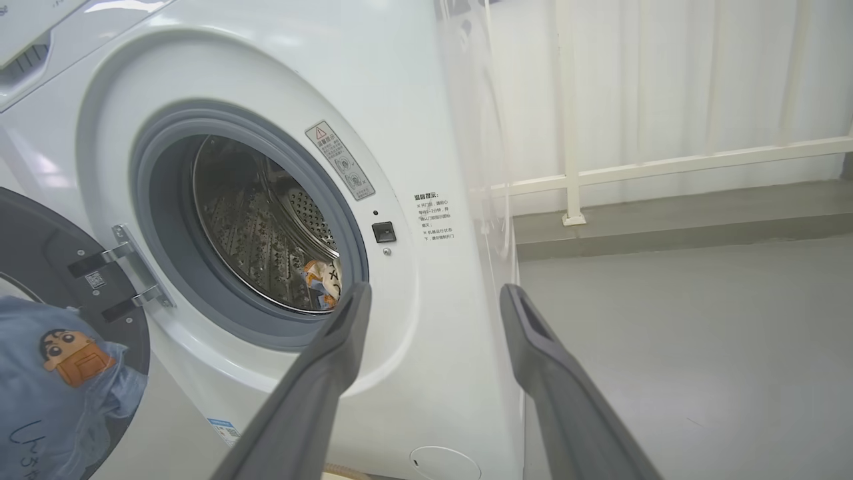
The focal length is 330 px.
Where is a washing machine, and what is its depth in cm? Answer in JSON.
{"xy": [256, 139], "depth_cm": 32.5}
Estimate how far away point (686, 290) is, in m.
0.785
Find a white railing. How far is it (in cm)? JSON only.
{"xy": [786, 151], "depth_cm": 82.3}
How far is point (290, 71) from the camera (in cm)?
27.0
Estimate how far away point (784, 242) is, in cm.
82.0
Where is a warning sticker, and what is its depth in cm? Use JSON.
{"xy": [321, 134], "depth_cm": 30.9}
